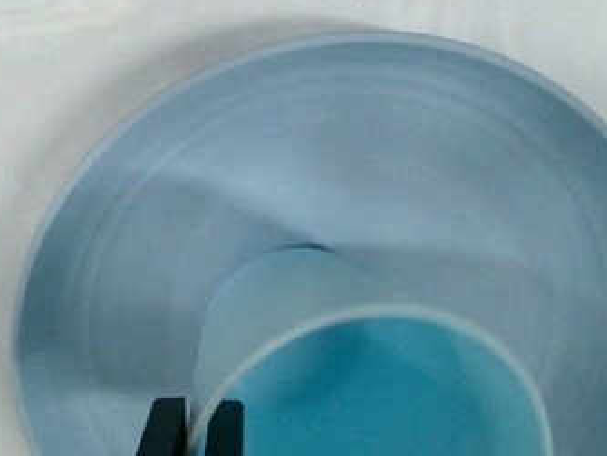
> How far do you reckon the spot at (165, 66) is from the spot at (4, 247) (cm)? Round it. Format: JSON
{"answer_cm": 8}
> How far away from the viewer does the spot at (4, 247) sit (cm)? Round it. Format: JSON
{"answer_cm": 21}
> What's the range from the camera to the spot at (165, 66) (cm)? Round it. Format: JSON
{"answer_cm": 20}
> Which of the spot at (548, 447) and the spot at (383, 321) is at the front, depth-wise? Format: JSON
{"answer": "spot at (548, 447)"}
> Tell me the distance from the camera to the spot at (510, 254). Use cm. Round it. Format: JSON
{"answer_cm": 23}
> depth from camera for the spot at (446, 120)
Use cm. Round it. Format: JSON
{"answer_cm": 21}
> How far is the spot at (569, 294) from me, looking through this camera (cm)? Round it. Format: JSON
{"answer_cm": 23}
> How far is the spot at (446, 120) to the spot at (548, 447) (cm)? Round it. Format: JSON
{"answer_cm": 9}
